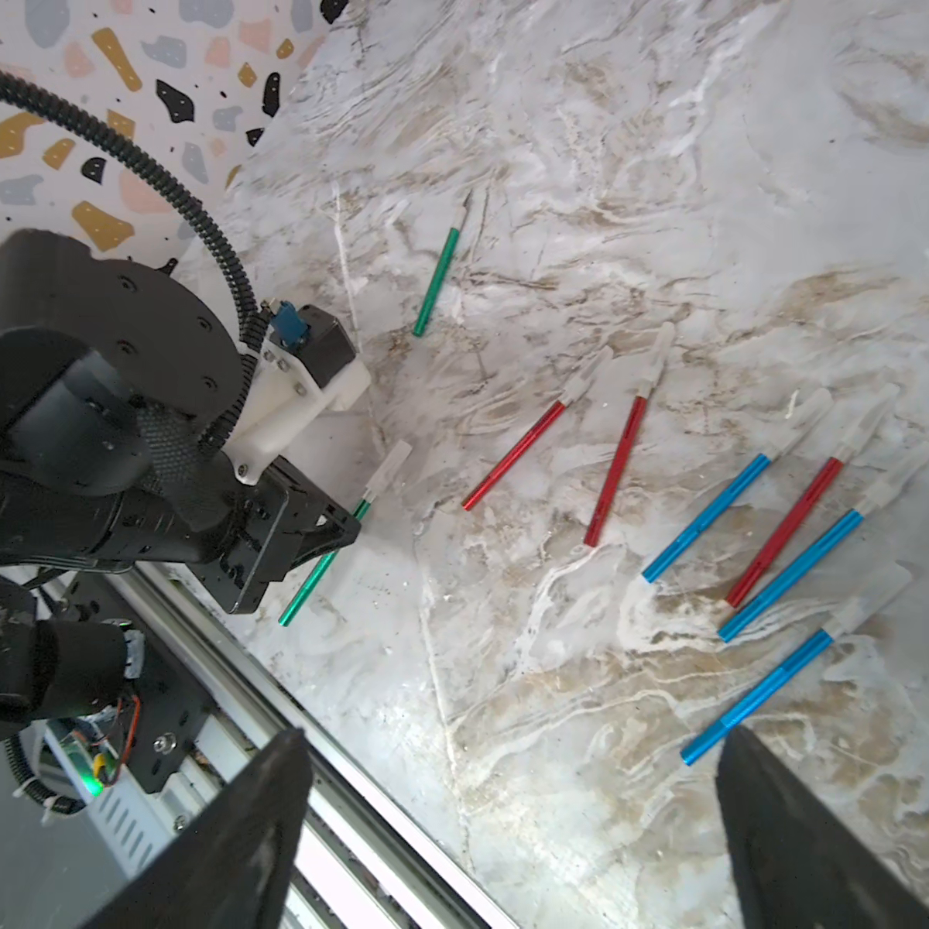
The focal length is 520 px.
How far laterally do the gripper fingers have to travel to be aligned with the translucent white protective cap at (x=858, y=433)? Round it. right: 0.18 meters
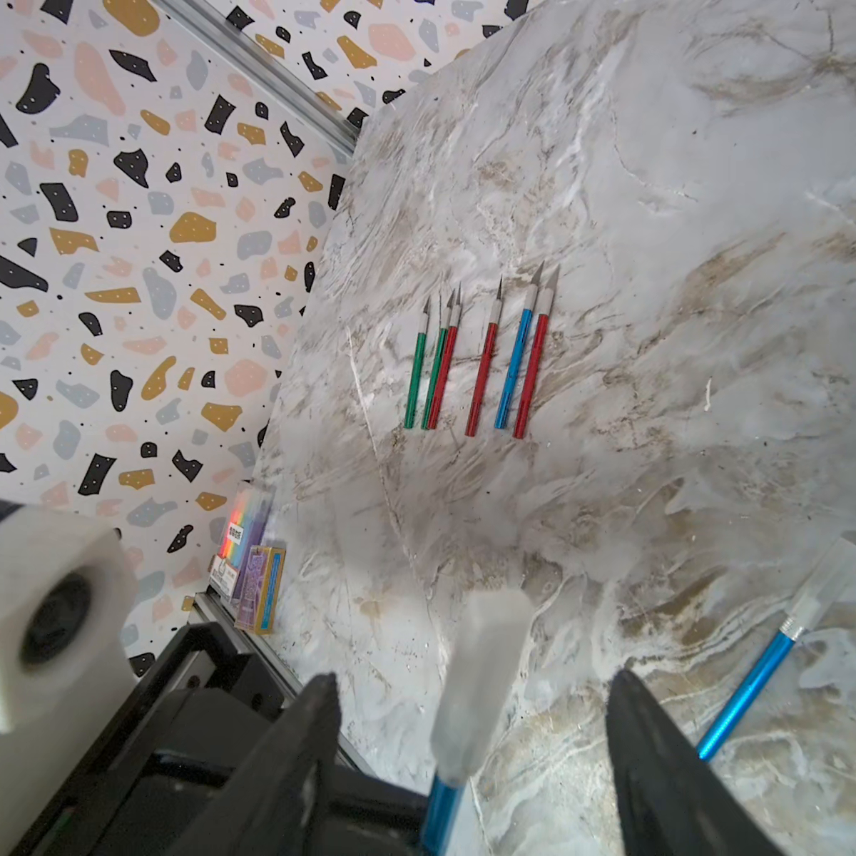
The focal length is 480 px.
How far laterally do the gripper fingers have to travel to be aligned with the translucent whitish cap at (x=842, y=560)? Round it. right: 0.16 meters
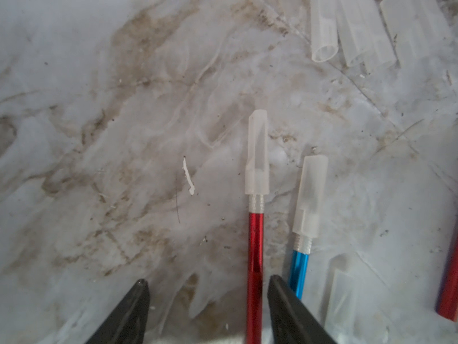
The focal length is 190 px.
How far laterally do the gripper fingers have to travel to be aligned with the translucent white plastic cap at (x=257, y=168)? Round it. right: 0.03 meters
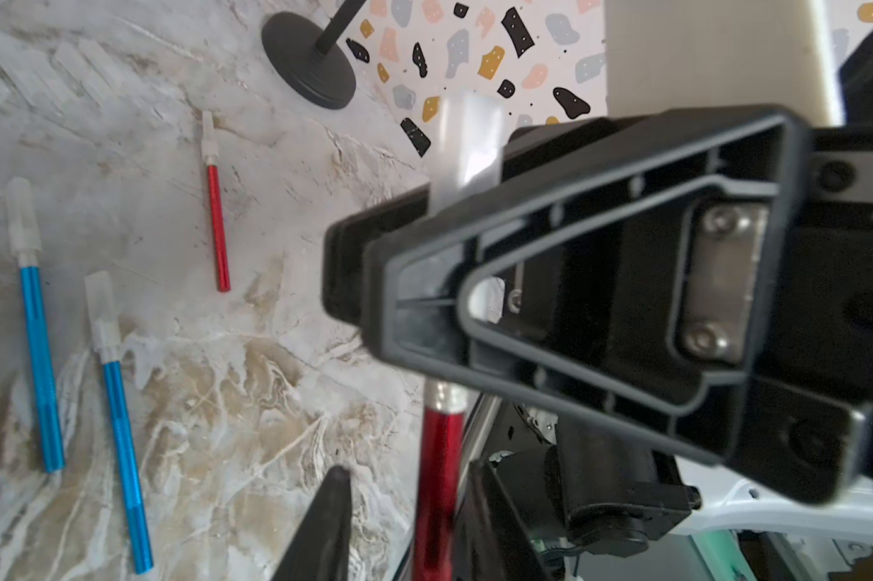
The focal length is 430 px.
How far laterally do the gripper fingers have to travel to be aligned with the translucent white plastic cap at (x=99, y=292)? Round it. left: 0.16 meters
